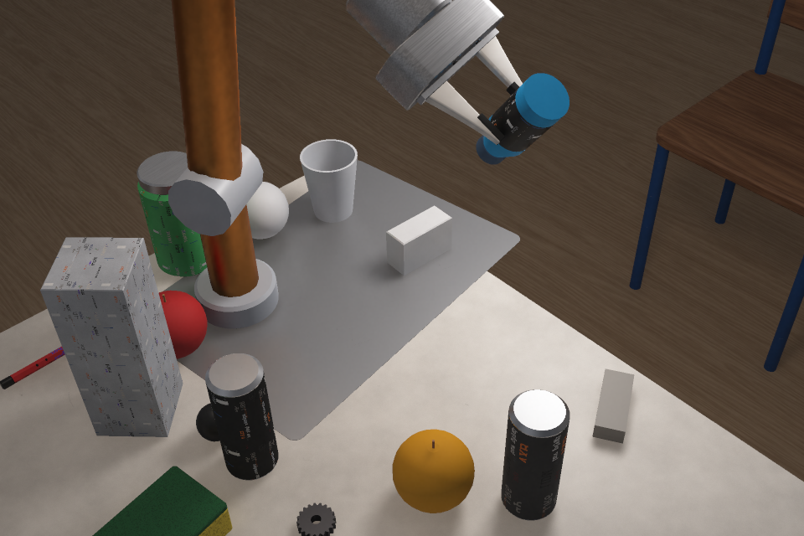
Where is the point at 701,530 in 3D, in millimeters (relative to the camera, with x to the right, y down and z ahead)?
(279, 245, 851)

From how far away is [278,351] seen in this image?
103.2cm

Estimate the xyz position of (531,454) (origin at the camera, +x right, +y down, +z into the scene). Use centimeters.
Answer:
(11.2, 16.2, 79.2)

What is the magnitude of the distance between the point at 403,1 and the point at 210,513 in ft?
1.588

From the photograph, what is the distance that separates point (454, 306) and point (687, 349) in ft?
4.061

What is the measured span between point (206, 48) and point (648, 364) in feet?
5.068

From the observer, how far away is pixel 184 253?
3.598 feet

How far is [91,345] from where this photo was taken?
855 millimetres

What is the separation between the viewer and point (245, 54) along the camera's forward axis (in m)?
3.253

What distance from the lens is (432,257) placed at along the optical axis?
113.9 cm

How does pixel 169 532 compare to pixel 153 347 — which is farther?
pixel 153 347

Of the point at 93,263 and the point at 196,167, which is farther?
the point at 196,167

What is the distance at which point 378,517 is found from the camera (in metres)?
0.869

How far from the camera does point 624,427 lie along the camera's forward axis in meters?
0.919

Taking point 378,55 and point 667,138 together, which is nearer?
point 667,138

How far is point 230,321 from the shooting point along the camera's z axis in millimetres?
1046

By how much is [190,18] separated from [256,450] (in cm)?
40.5

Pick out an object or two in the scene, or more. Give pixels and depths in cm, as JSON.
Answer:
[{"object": "can", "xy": [533, 453], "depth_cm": 79.0}, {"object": "jar", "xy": [162, 222], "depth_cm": 106.5}]
